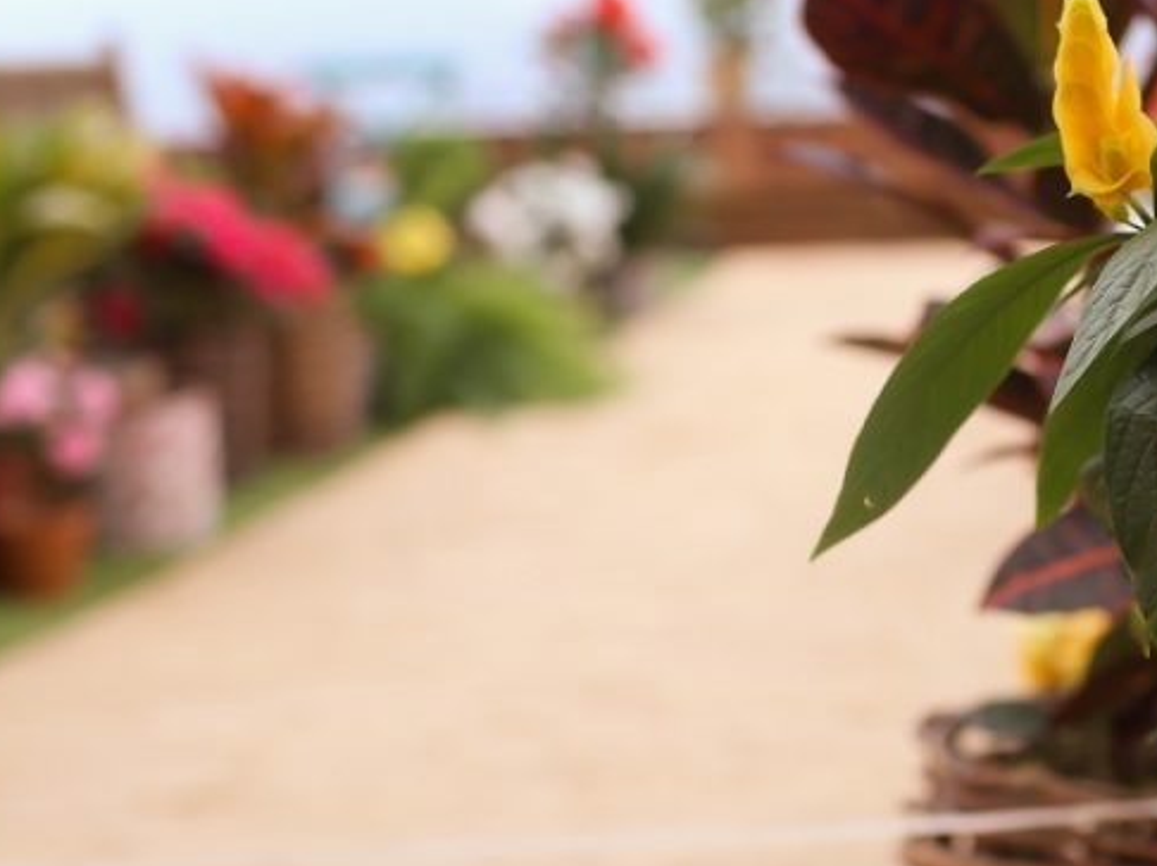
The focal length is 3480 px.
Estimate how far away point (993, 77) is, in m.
1.41
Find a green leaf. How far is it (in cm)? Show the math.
Location: (948, 381)
Edge pixels: (812, 555), (1077, 239)
Size in the image = sqrt((1077 - 812)**2 + (555 - 239)**2) = 412 px
Physical size ~ 12.6 cm
Depth = focal length * physical size / size in the image = 3480 * 12.6 / 412 = 106.4 cm
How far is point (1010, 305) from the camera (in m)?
1.07
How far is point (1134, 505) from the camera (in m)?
1.04
